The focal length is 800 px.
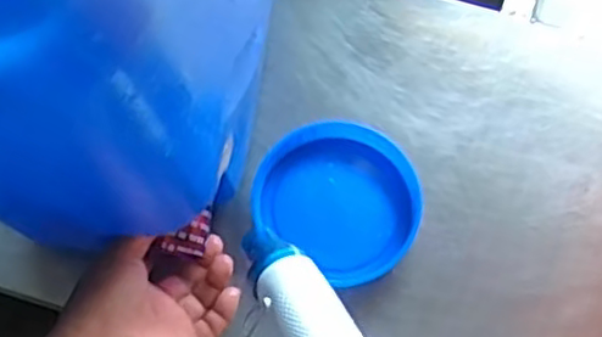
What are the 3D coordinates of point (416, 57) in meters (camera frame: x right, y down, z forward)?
(0.092, -0.088, 0.639)

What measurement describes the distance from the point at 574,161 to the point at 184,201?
308 millimetres

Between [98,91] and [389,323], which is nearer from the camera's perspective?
[98,91]

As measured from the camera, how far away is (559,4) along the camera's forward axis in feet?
2.12

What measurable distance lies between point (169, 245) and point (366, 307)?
156mm

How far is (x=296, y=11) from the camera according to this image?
2.138ft

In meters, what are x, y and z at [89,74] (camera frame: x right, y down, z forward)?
(-0.074, -0.033, 0.285)

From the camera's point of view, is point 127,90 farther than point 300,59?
No

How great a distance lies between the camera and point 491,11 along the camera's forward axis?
647mm

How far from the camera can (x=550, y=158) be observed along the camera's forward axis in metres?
0.61

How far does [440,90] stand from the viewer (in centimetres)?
63.1

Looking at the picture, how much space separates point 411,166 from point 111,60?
35.5cm

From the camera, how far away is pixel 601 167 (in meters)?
0.61

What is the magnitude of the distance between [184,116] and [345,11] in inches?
12.55

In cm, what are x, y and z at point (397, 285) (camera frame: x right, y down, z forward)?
(7.2, 8.7, 59.9)

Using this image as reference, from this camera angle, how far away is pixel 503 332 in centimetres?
58.5

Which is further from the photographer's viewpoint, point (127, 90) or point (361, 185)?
point (361, 185)

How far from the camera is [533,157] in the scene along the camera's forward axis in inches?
24.17

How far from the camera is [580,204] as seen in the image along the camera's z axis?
600 millimetres

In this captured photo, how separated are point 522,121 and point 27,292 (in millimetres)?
401

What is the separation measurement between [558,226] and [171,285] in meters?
0.29
